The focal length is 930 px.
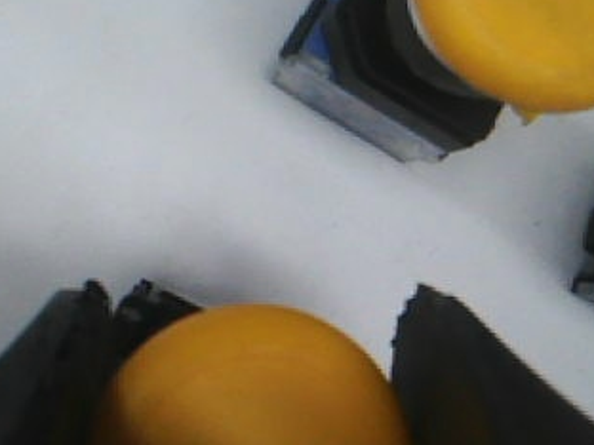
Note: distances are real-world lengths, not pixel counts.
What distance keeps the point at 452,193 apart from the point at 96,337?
93 mm

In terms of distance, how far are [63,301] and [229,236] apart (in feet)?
0.209

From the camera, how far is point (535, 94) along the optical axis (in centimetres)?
11.7

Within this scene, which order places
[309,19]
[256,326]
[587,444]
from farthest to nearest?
1. [309,19]
2. [256,326]
3. [587,444]

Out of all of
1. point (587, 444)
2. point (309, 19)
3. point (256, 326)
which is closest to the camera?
point (587, 444)

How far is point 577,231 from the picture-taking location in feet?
0.653

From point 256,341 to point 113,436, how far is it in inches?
0.77

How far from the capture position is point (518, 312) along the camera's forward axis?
19.5 centimetres

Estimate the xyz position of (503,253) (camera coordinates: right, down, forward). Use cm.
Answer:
(4.2, 0.6, 19.5)

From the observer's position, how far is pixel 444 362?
0.359ft

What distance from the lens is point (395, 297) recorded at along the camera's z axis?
0.619ft

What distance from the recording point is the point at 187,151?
179mm

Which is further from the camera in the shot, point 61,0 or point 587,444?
point 61,0

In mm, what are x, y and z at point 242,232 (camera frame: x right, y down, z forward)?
(-11, 2, 181)

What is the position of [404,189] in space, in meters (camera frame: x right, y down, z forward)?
(0.022, -0.007, 0.190)

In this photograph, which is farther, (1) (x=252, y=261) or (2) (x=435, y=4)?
(1) (x=252, y=261)

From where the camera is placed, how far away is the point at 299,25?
170 mm

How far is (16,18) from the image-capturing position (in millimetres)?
172

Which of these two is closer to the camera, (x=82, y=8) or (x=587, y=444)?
(x=587, y=444)

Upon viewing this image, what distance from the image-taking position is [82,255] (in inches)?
6.84

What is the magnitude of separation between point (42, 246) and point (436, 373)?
0.088 meters

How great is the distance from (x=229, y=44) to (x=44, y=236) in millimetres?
51
